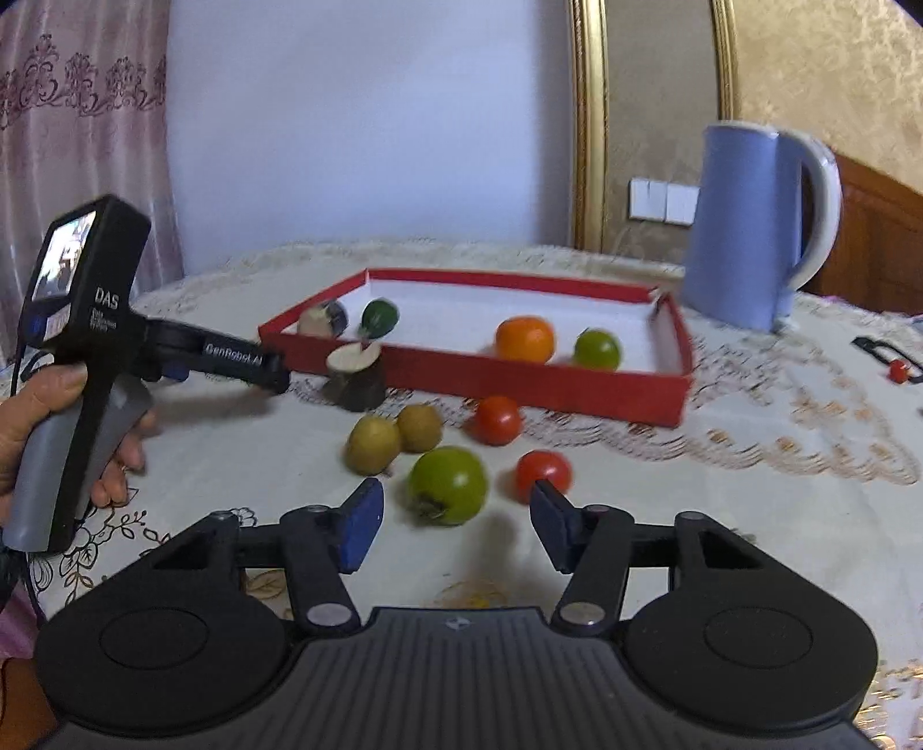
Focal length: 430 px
If crop_x is updated from the large green tomato at x=449, y=486's center x to the blue kettle's center x, does the crop move toward the left or right?
Right.
Which direction should the blue kettle be pushed, away from the camera or toward the camera, so it ends up the same distance from the lens as the large green tomato at x=449, y=486?
Toward the camera.
Which would a lidar pulse from the camera bounce back from sooner: the large green tomato at x=449, y=486 or the blue kettle?
The large green tomato.
Rejecting the object shown lower in the frame, which of the large green tomato at x=449, y=486 or the blue kettle would be chosen?
The blue kettle.
Would the blue kettle be cut away before the middle if you cropped the photo bit by bit from its right side?
Yes.
